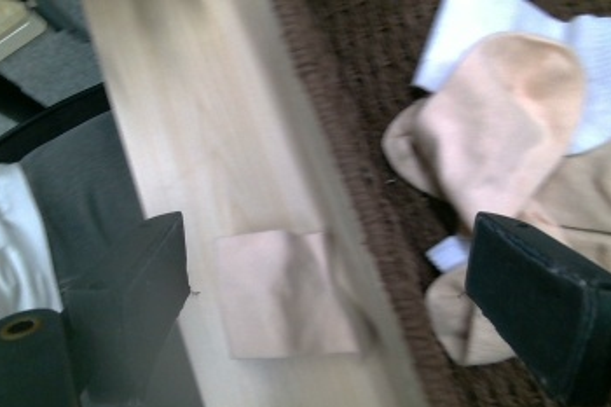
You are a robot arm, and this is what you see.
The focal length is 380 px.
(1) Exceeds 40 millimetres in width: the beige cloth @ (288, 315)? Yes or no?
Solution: Yes.
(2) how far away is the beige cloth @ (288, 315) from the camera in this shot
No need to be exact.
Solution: Approximately 0.27 metres.
